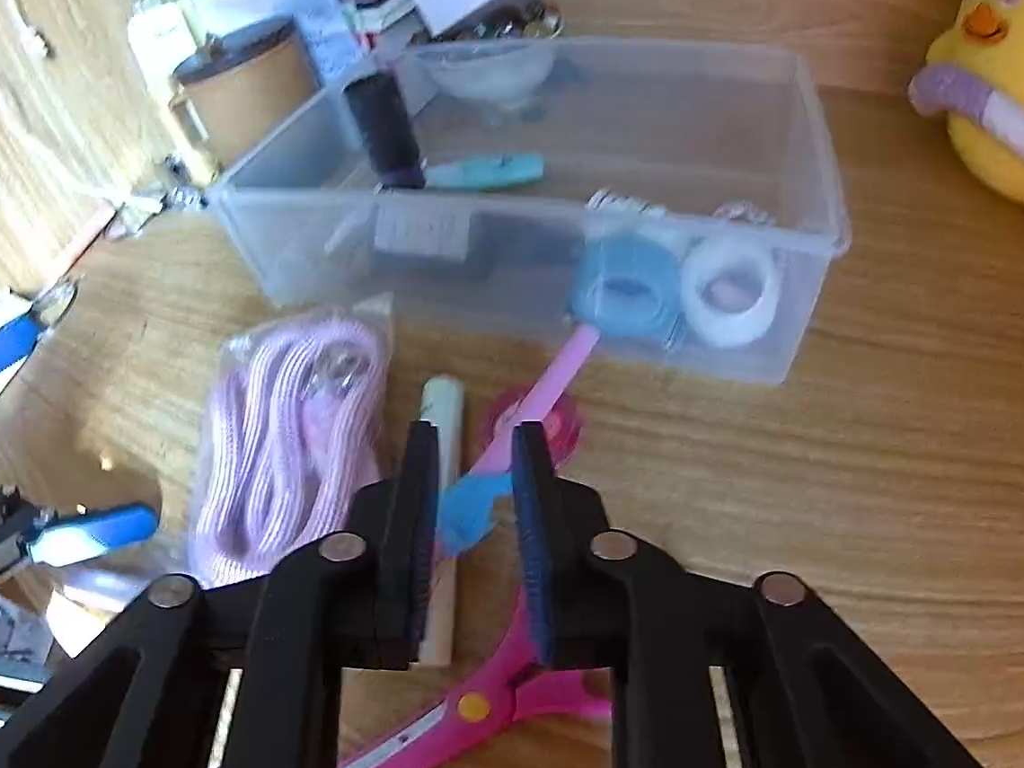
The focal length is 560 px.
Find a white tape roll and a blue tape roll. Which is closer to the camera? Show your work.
White tape roll: at (730, 281), depth ≈ 16.2 cm
Blue tape roll: at (625, 286), depth ≈ 18.3 cm
Comparison: 16.2 < 18.3
Answer: white tape roll
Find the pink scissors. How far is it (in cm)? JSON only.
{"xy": [511, 687], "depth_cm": 13.0}
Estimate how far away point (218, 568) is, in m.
0.16
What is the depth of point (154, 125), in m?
0.46
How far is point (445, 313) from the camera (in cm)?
23.9
